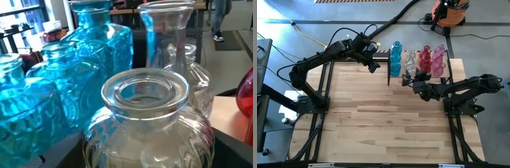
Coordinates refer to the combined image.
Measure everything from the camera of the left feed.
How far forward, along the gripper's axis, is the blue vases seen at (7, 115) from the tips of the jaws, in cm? Approximately 1.6 centimetres.
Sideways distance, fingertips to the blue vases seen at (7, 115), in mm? 82 millimetres to the left.
